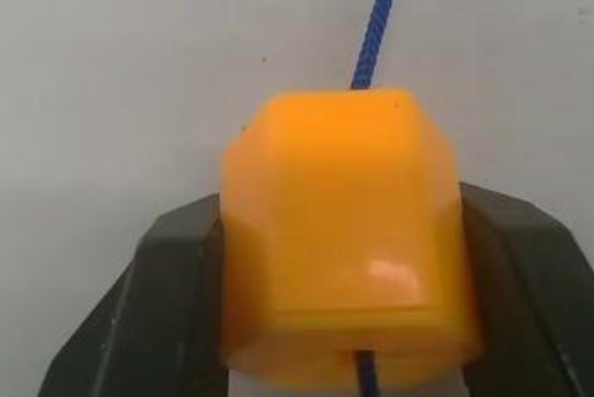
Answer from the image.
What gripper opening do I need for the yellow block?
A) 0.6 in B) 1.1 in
B

